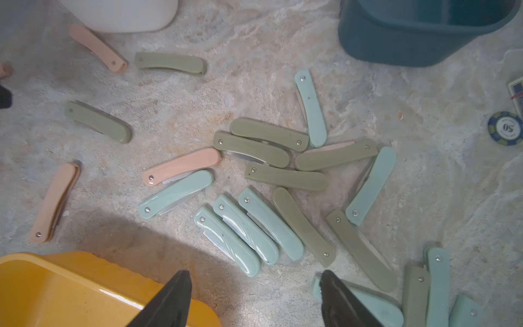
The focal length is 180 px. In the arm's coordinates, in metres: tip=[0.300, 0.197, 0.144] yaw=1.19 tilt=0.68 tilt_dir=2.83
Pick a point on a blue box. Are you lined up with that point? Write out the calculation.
Blue box: pixel (410, 42)
Spot straight below the gripper: (260, 242)
Offset right in the image ~ 0.164 m
Offset up in the image ~ 0.203 m
Image right, in the arm's axes = (cos(yaw), sin(yaw)) = (cos(1.19), sin(1.19)) = (0.372, 0.928)
Image up, in the arm's axes = (-sin(yaw), cos(yaw)) = (-0.928, 0.372)
Move = offset right * image right + offset up * image up = 0.164 * (0.372, 0.928) + 0.203 * (-0.928, 0.372) = (-0.127, 0.228) m
Target = tip + move = (0.300, 0.197) + (-0.127, 0.228) = (0.173, 0.425) m
Distance to move = sqrt((-0.127)**2 + 0.228**2) = 0.261 m
Lined up (within 0.02 m)? 0.261 >= 0.02, so no
